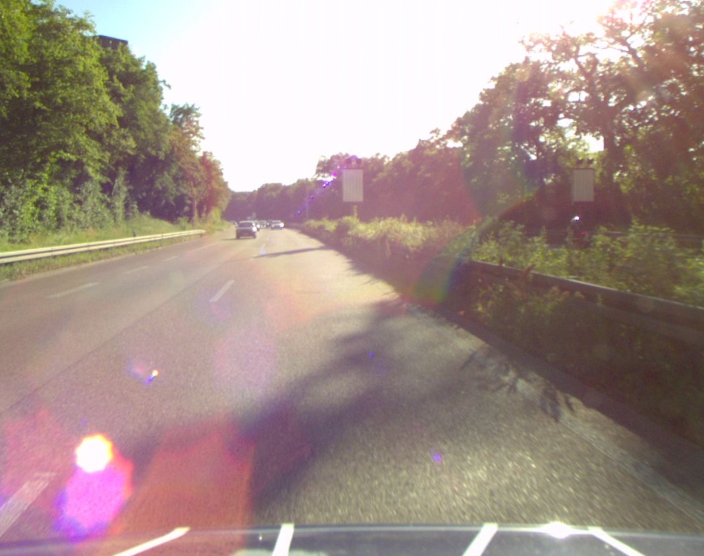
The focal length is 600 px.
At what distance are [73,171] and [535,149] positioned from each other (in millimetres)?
35041

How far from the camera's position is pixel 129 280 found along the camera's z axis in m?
17.1

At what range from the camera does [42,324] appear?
32.2ft

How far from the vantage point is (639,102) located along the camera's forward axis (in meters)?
31.7

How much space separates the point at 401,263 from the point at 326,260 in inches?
271

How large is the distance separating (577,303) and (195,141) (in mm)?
59249

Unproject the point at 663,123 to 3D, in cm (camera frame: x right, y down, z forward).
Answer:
(1518, -777, 3112)

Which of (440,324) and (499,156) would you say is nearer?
(440,324)

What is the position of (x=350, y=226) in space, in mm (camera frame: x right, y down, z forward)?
(-321, -2840, 32690)

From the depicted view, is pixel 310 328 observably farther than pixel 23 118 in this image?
No

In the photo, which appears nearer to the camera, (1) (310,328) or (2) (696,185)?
(1) (310,328)

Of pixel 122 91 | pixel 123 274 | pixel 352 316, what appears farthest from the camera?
pixel 122 91

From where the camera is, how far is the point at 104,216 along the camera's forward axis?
37865 mm

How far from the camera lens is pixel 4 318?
409 inches

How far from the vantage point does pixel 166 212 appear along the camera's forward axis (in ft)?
203

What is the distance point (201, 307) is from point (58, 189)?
23198 millimetres

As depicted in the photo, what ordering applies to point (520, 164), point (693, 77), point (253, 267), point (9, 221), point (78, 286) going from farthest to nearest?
1. point (520, 164)
2. point (693, 77)
3. point (9, 221)
4. point (253, 267)
5. point (78, 286)

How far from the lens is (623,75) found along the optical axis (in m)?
35.2

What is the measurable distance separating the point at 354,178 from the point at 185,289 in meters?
24.2

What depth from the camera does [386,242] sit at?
18892mm

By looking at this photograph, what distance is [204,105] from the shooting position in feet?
206

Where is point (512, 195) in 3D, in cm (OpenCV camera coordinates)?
(1400, -767, 5574)

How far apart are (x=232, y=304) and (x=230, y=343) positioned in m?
3.67
